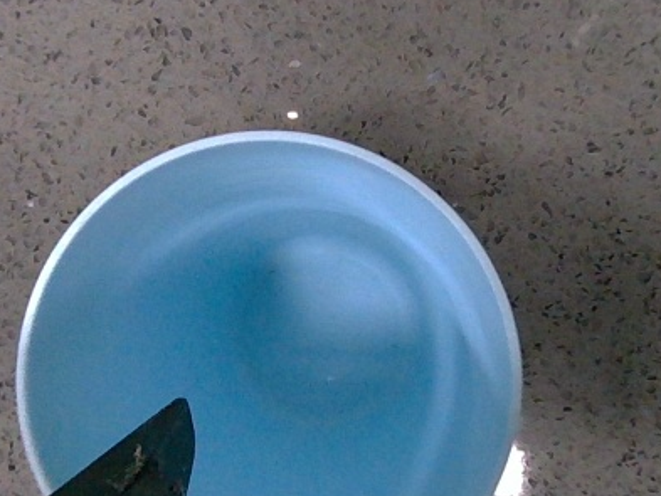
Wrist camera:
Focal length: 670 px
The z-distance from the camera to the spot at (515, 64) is 18.4 centimeters.
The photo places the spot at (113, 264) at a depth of 11.6 centimeters.
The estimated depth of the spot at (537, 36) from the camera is 18.4 centimeters.
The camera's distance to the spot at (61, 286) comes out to 10.8 centimeters.
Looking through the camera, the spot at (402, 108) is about 18.5 centimeters away.
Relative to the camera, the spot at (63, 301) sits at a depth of 10.9 centimeters.
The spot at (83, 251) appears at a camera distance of 10.9 centimeters.
